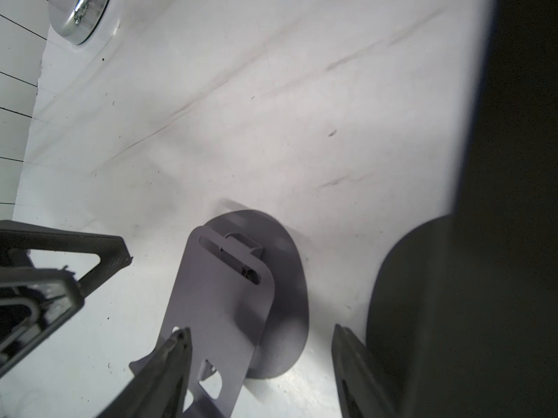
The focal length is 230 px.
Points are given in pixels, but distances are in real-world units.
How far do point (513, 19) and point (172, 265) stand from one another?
7.63 inches

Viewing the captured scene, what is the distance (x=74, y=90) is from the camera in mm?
271

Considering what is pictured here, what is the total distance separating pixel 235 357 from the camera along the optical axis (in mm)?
105

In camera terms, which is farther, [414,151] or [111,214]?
[111,214]

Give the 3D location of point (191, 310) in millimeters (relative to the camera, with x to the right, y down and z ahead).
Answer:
(-46, 50, 120)

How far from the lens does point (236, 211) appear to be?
0.134m

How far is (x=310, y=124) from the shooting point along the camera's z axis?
117 mm

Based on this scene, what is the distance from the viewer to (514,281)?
0.079 metres

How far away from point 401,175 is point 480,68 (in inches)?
1.62

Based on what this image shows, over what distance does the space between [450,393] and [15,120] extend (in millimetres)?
659

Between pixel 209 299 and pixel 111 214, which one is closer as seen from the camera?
pixel 209 299

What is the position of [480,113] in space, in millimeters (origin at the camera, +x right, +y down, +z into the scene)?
(69, -31, 87)

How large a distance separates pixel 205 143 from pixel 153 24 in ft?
0.435

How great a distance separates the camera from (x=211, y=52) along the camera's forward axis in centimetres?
15.5

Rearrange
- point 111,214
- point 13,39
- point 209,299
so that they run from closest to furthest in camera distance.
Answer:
point 209,299
point 111,214
point 13,39

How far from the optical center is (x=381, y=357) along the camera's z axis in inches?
3.72

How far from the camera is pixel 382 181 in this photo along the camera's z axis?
100 mm

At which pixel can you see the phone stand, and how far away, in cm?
(223, 307), 11.1 cm
